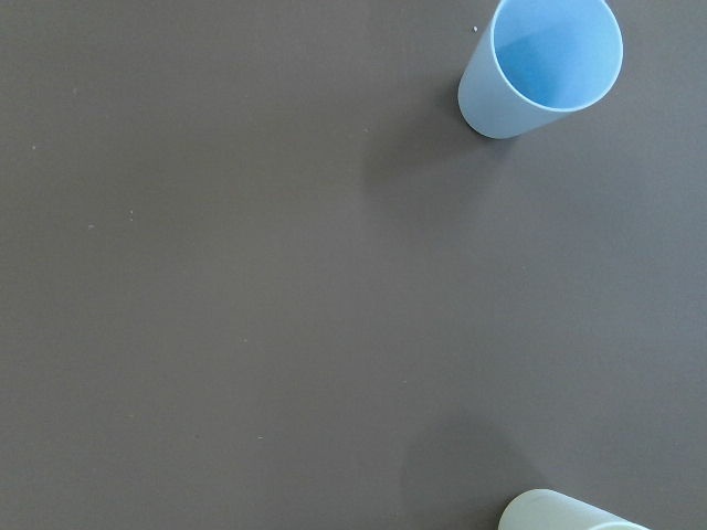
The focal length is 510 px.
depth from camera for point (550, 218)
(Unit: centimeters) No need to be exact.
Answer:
35 centimeters
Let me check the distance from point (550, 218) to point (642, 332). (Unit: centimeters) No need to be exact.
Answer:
10 centimeters
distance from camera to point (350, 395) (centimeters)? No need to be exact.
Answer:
33 centimeters
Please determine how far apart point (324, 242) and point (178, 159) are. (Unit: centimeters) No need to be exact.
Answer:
11 centimeters
